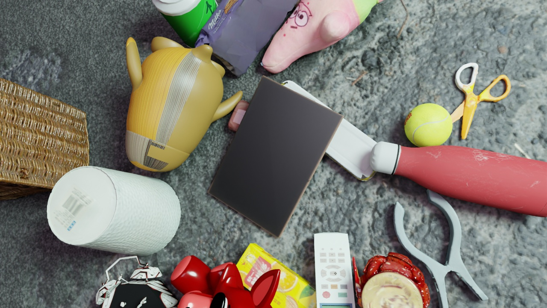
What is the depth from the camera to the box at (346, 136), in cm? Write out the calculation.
Edges: (281, 84), (371, 150)
Physical size across the line of sight ≈ 17.6 cm
Apparent size = √((371 − 281)² + (150 − 84)²) = 112 px
Focal length ≈ 390 px
Depth = focal length × physical size / apparent size = 390 × 17.6 / 112 = 61.3 cm
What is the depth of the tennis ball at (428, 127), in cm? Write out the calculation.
Edges: (404, 125), (452, 125)
Physical size across the line of sight ≈ 7.1 cm
Apparent size = 452 − 404 = 48 px
Depth = focal length × physical size / apparent size = 390 × 7.1 / 48 = 57.7 cm
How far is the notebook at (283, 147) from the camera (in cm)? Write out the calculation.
Edges: (303, 96), (242, 215)
Physical size across the line of sight ≈ 20.7 cm
Apparent size = √((303 − 242)² + (215 − 96)²) = 134 px
Depth = focal length × physical size / apparent size = 390 × 20.7 / 134 = 60.2 cm
